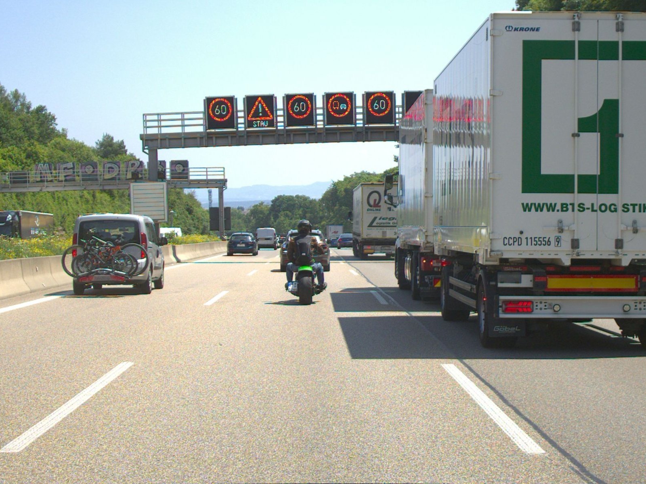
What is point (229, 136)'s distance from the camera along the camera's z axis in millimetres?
66999

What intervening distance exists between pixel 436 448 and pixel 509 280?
7.33 metres

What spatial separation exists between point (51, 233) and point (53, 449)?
113 feet

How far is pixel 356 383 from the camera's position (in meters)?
13.1

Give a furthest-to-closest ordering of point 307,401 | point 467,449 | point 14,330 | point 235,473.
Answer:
point 14,330 > point 307,401 > point 467,449 > point 235,473

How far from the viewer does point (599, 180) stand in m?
15.5

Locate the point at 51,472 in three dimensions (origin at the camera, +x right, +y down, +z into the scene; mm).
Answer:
(-1636, 1379, 8338)

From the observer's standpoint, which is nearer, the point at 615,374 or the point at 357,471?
the point at 357,471

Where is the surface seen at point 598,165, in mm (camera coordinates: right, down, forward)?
(3106, -857, 15579)

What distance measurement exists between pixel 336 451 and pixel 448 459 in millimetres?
782

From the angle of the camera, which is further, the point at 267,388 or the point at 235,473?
the point at 267,388

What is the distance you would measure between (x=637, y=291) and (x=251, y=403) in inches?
236

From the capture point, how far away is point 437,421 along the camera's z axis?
10596mm

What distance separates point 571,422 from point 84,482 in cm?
415

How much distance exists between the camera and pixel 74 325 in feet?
67.0

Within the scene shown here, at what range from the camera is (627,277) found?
624 inches

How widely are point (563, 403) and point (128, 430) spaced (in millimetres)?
3849

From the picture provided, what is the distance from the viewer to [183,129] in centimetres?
6687

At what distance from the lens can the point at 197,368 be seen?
14419 millimetres

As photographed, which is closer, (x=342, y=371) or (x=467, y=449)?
(x=467, y=449)

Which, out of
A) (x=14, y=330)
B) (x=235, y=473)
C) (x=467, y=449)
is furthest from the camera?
(x=14, y=330)

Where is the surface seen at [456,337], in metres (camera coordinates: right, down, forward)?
(1.77, 1.27, 18.47)

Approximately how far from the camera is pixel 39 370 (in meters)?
14.1
